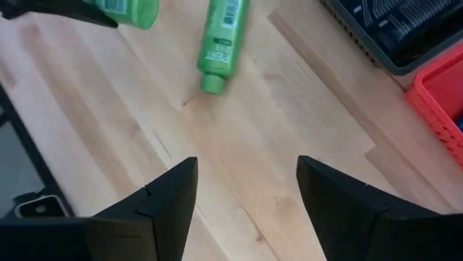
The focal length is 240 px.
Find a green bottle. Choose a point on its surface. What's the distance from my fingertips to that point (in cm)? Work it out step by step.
Where the fingertips would meet: pixel (253, 169), depth: about 10.9 cm
Green bottle: pixel (228, 11), depth: about 21.1 cm
Ahead = object depth - fingertip depth = 21.1 - 10.9 = 10.2 cm
Right of the fingertips: about -1.2 cm
Down from the fingertips: about -12.4 cm
Distance = sqrt(ahead^2 + right^2 + down^2) = sqrt(10.2^2 + (-1.2)^2 + (-12.4)^2) = 16.1 cm
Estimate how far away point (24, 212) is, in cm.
24.8
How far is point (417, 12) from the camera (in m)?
0.182
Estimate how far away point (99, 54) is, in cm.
28.1
